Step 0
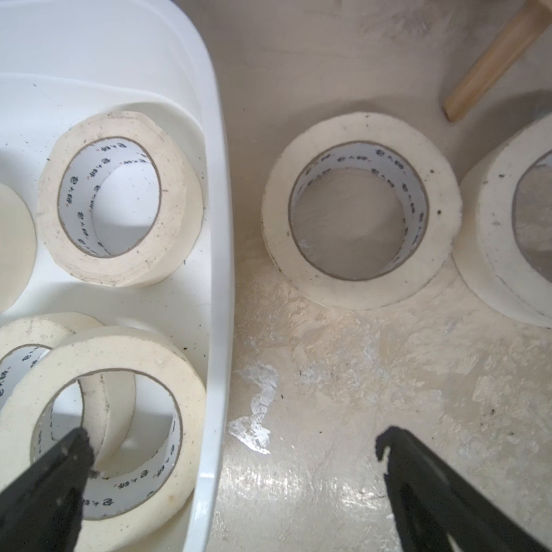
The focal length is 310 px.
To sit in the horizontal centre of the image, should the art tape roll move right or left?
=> left
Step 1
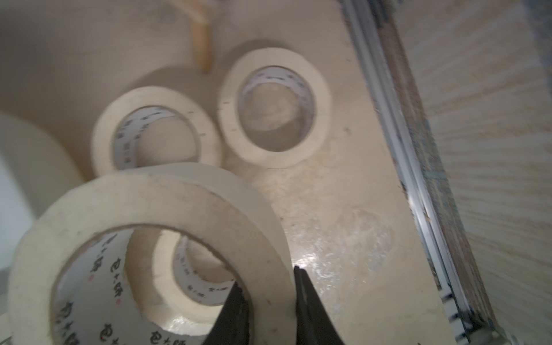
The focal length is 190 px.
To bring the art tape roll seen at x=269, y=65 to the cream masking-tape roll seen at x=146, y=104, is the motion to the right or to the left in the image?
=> left
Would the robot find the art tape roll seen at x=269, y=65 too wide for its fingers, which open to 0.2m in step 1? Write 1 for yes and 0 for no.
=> 0
